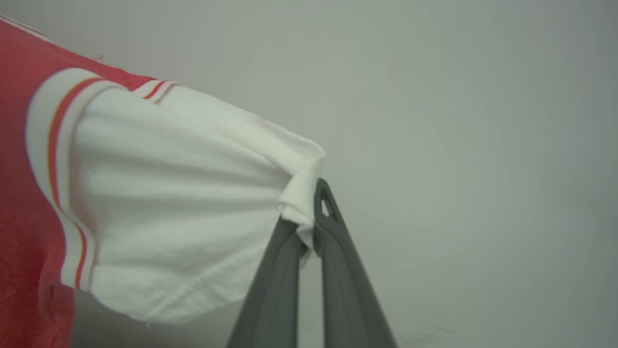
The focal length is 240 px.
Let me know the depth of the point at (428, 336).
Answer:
It's 42.0 cm away.
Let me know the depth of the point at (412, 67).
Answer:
It's 26.4 cm away.
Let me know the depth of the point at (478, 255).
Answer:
It's 35.7 cm away.
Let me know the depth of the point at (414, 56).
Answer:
It's 26.0 cm away.
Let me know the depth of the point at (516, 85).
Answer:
It's 29.2 cm away.
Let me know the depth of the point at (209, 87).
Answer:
It's 26.6 cm away.
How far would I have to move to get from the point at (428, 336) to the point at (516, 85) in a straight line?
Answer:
Roughly 42.5 cm in a straight line.
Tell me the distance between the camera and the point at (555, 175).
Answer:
The depth is 31.2 cm.
